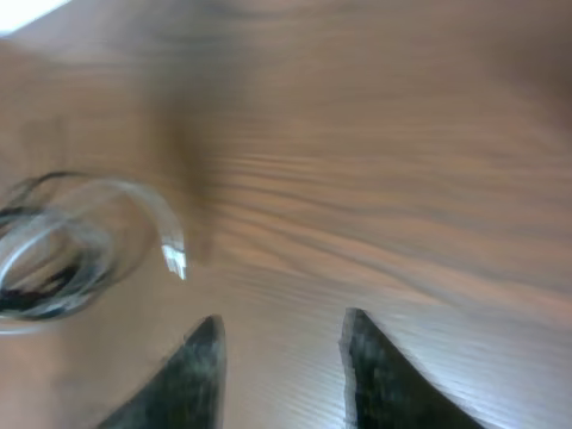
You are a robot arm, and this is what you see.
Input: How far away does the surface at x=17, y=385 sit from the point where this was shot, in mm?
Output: The surface at x=17, y=385 sits about 564 mm away.
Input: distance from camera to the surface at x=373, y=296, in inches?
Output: Roughly 10.2 in.
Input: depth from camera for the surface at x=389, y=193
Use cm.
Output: The depth is 25.9 cm.
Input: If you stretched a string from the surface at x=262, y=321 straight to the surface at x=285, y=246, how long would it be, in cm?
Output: I'd say 6.3 cm.
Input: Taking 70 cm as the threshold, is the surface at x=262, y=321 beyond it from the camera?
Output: no
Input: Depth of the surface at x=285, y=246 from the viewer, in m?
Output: The camera is 0.303 m from the surface at x=285, y=246.
